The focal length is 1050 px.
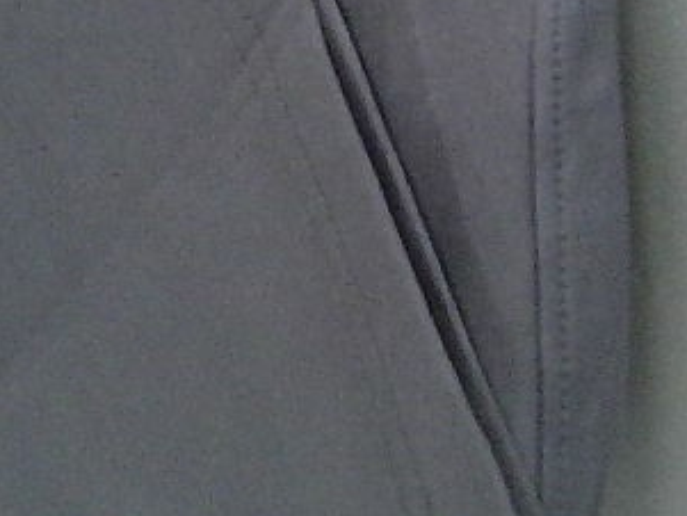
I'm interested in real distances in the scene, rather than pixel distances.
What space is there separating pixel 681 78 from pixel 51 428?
0.504 ft

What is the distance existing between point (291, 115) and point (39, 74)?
0.208 ft

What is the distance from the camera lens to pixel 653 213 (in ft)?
0.657

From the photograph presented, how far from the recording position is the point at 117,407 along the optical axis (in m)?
0.235

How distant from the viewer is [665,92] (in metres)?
0.197

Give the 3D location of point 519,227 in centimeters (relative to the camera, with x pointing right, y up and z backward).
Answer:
(3.2, 0.6, -19.4)

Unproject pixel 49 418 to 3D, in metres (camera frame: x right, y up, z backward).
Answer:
(-0.065, -0.035, -0.241)

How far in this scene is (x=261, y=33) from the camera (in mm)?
213

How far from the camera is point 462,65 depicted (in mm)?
200

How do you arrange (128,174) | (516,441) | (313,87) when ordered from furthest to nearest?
(128,174) > (313,87) > (516,441)

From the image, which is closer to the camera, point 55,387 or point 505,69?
point 505,69

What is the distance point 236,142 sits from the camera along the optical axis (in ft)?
0.715

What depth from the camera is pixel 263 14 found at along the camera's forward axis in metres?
0.212

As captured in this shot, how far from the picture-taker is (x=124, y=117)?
0.230 metres

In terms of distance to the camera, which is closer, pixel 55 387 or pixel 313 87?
pixel 313 87

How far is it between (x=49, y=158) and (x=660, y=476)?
5.75 inches

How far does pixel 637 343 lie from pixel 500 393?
3.4cm

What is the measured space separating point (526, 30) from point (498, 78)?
10 mm

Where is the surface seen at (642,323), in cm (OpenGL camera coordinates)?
(5.8, -1.3, -20.4)

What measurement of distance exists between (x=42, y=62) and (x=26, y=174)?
2.5cm

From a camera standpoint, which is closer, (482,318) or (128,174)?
(482,318)

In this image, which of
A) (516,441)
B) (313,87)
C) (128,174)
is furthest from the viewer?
(128,174)

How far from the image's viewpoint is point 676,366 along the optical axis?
0.204 m
